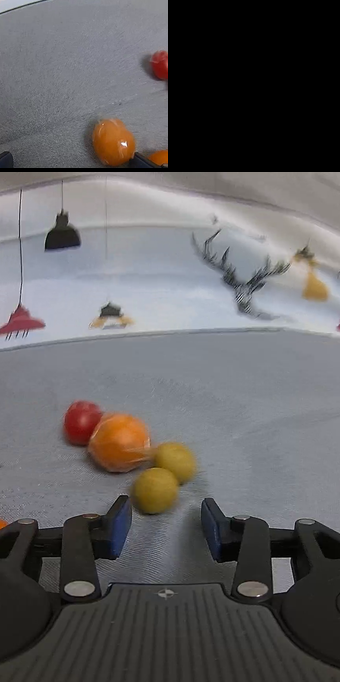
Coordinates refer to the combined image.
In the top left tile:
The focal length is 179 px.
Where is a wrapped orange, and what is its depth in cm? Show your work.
Location: (112, 142)
Endpoints: (96, 155), (127, 129)
Size in the image = √((127 - 96)² + (155 - 129)²) = 40 px
Real size ≈ 3.3 cm
Distance from the camera = focal length · real size / size in the image = 179 · 3.3 / 40 = 14.8 cm
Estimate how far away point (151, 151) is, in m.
0.15
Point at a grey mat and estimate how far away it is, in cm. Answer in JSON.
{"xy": [41, 74], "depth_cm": 18.7}
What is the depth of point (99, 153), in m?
0.14
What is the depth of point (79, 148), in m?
0.16
